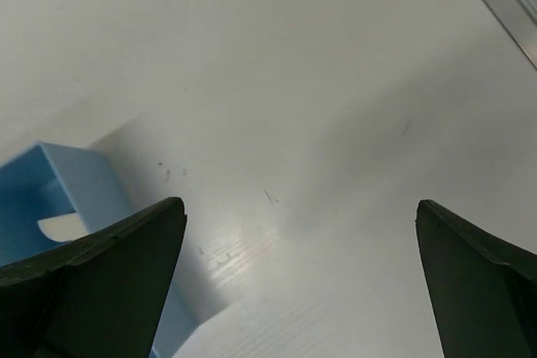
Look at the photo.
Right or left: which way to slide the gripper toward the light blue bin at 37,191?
left
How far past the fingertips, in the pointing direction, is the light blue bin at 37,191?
10.6 cm
